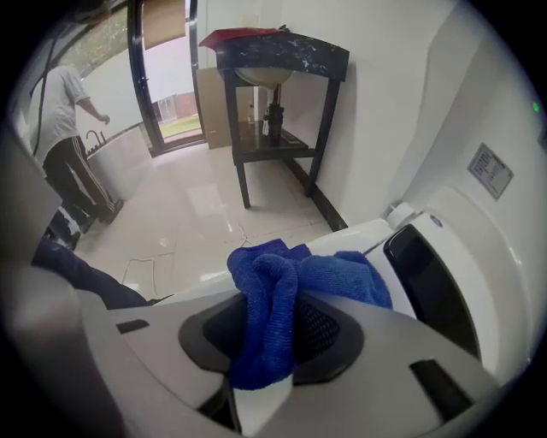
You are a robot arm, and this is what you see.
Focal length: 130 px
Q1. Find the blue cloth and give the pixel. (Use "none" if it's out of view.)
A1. <282, 299>

